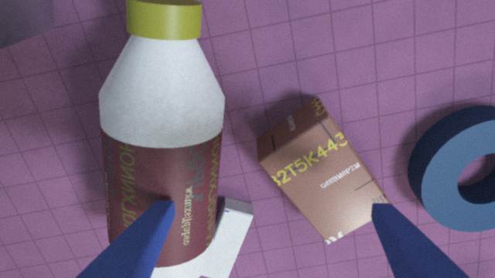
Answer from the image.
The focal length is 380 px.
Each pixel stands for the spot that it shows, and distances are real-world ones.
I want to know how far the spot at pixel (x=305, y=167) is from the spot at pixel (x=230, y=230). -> 6.5 cm
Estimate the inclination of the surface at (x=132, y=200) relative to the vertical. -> 72 deg
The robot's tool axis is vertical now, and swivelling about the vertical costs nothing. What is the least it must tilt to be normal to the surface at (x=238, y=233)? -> 0 deg
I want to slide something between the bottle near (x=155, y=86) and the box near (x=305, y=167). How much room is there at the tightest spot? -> 1.9 cm
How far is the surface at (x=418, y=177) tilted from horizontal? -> 90 deg
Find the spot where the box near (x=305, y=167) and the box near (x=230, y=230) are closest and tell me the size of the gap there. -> 2.7 cm
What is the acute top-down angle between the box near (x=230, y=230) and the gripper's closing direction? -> 70 deg
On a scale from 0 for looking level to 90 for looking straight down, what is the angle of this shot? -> 65 deg
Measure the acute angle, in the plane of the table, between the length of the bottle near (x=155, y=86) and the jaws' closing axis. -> 83 deg
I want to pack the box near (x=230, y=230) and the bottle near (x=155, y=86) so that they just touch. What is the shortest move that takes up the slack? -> 0.4 cm
